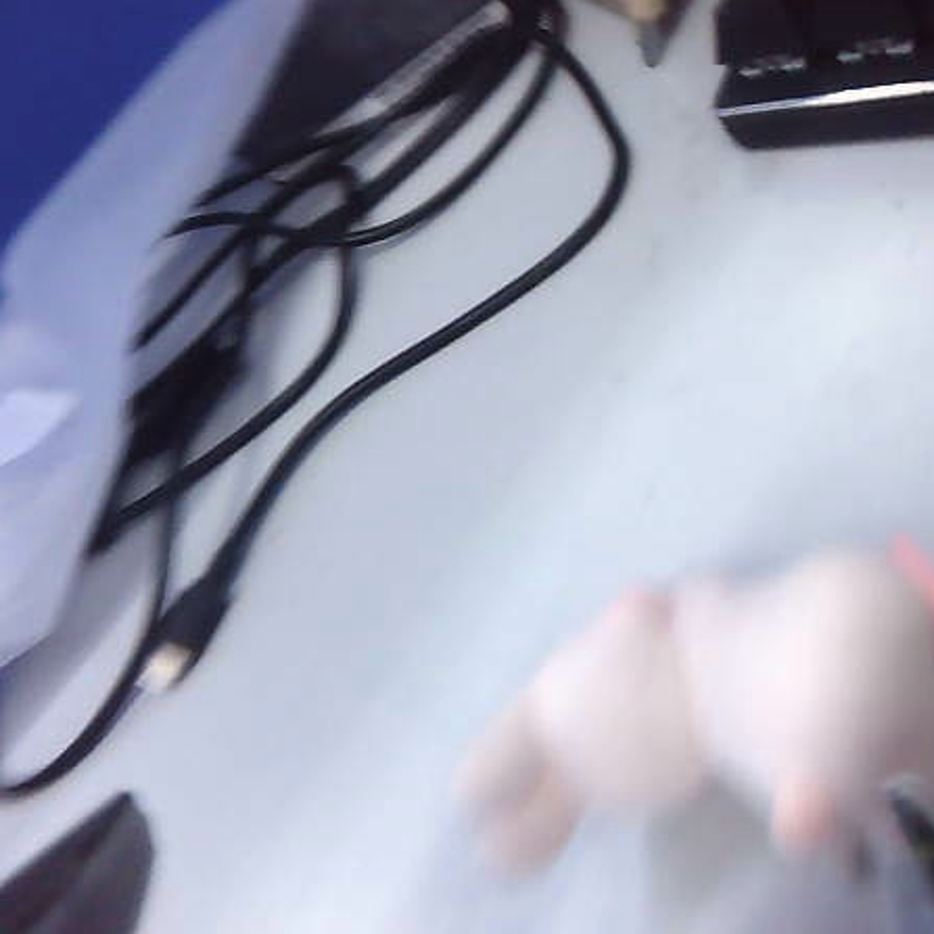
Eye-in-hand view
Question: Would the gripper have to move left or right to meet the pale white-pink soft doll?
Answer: right

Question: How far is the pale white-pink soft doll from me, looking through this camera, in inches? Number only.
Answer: 4.6

